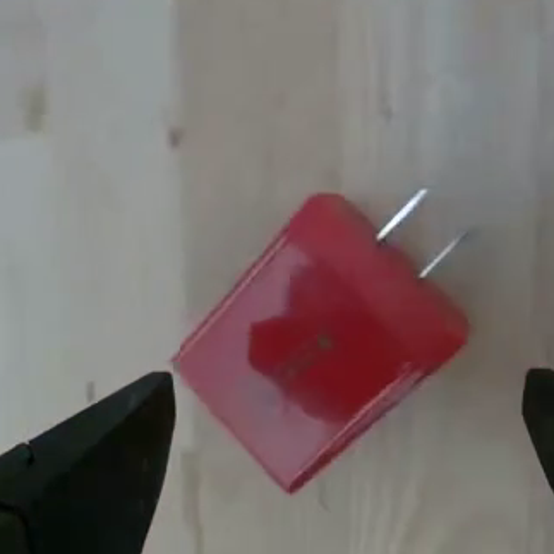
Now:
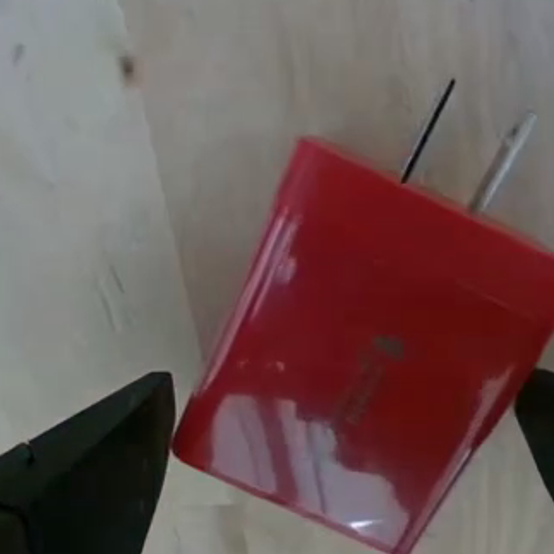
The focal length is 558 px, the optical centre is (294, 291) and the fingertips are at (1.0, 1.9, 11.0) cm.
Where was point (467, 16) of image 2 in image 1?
[384, 133]
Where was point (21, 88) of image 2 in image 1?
[114, 145]
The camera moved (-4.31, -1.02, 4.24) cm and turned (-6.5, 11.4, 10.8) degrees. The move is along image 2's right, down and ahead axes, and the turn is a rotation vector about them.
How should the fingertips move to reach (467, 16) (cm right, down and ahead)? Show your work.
Same point in image 1: (384, 133)
Lens distortion: small
Without the rotation = (384, 133) rotated by (6.5, -11.4, -10.8) degrees = (236, 59)
Parallax in x = 236 - 467 = -231 px
Pixels from centre = 236 - 294 = -58 px
Depth = (focal length * move right - pixels from centre * move ahead) / parallax = (558 * (-4.31) - (-58) * 4.24) / (-231) = (-2404.98 - (-245.92)) / (-231) = -2159.06 / (-231) = 9.3 cm
Right of the camera = (x - centre x) * depth / focal length = (467 - 294) * 9.3 / 558 = 2.9 cm
Down from the camera = (y - centre y) * depth / focal length = (16 - 291) * 9.3 / 558 = -4.6 cm
From the fingertips = (right, down, depth) - fingertips = (2.9, -4.6, 9.3) - (1.0, 1.9, 11.0) = (1.9, -6.5, -1.7) cm
Between the fingers? no
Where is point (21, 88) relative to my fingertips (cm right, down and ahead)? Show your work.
Same point in image 1: (114, 145)
Lens distortion: small
Without the rotation = (114, 145) rotated by (6.5, -11.4, -10.8) degrees = (-63, 110)
Parallax in x = -63 - 21 = -84 px
Pixels from centre = -63 - 294 = -357 px
Depth = (focal length * move right - pixels from centre * move ahead) / parallax = (558 * (-4.31) - (-357) * 4.24) / (-84) = (-2404.98 - (-1513.68)) / (-84) = -891.3 / (-84) = 10.6 cm
Right of the camera = (x - centre x) * depth / focal length = (21 - 294) * 10.6 / 558 = -5.2 cm
Down from the camera = (y - centre y) * depth / focal length = (88 - 291) * 10.6 / 558 = -3.9 cm
From the fingertips = (right, down, depth) - fingertips = (-5.2, -3.9, 10.6) - (1.0, 1.9, 11.0) = (-6.2, -5.8, -0.4) cm
Between the fingers? no
